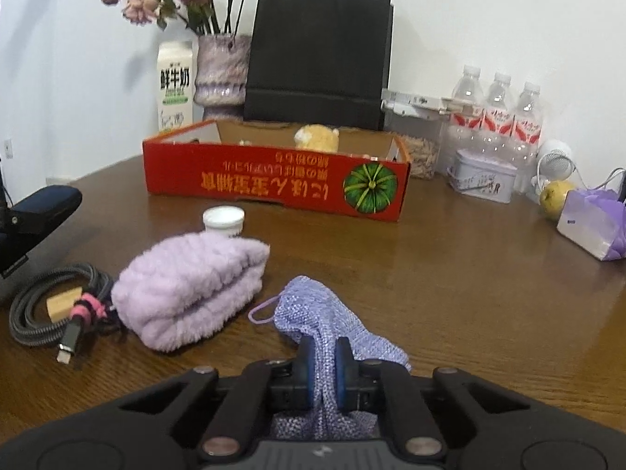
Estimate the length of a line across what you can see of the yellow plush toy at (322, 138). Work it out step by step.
Actual size ≈ 5.7 cm
Edge pixels: (294, 135), (339, 140)
Size in the image = sqrt((339 - 294)^2 + (140 - 135)^2) = 45 px
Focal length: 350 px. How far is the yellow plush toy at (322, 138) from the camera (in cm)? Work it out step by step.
Depth = focal length * actual size / size in the image = 350 * 5.7 / 45 = 44.3 cm
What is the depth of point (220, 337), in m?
0.203
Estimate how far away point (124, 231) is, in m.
0.315
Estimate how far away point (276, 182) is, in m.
0.377
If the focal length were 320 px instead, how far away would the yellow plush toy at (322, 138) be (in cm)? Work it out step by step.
Depth = focal length * actual size / size in the image = 320 * 5.7 / 45 = 40.5 cm
